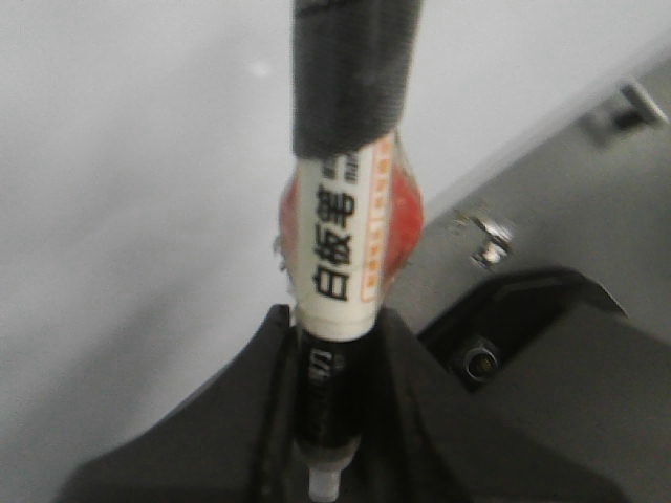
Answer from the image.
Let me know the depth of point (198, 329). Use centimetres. 29.4 cm
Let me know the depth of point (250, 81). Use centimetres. 20.4 cm
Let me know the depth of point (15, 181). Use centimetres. 18.0 cm
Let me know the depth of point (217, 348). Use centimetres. 31.8 cm
